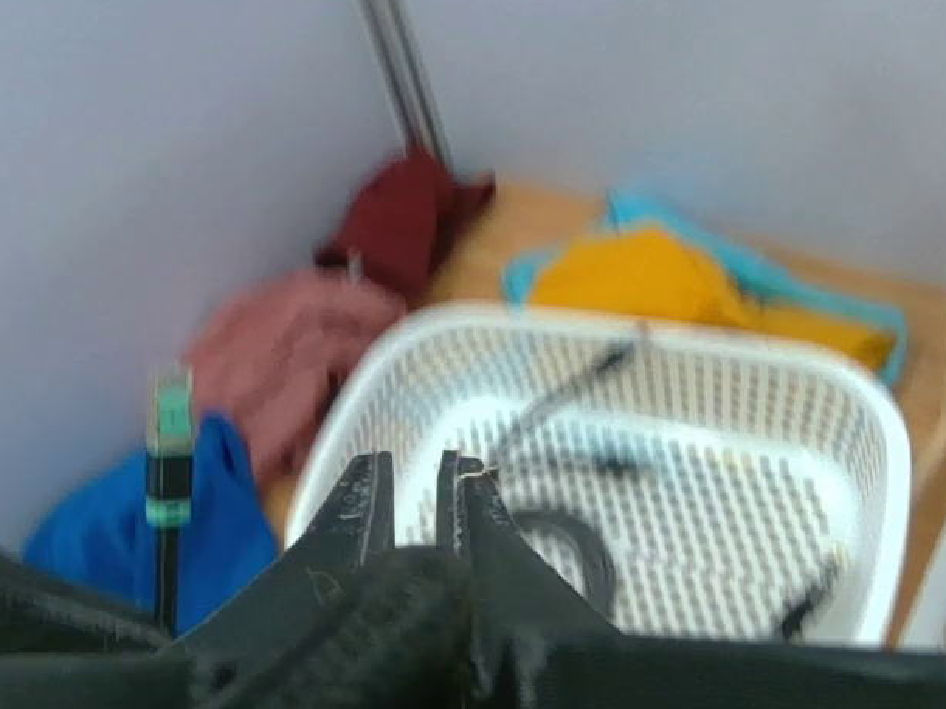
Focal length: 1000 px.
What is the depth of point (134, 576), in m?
0.742
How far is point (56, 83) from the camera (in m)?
0.738
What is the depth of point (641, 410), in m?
0.695
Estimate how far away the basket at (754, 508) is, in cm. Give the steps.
Real size: about 36.2 cm
Opposite edges: (321, 432), (907, 513)
Size in the image = sqrt((907 - 321)^2 + (513 - 432)^2) = 592 px
Depth = focal length * real size / size in the image = 1000 * 36.2 / 592 = 61.1 cm
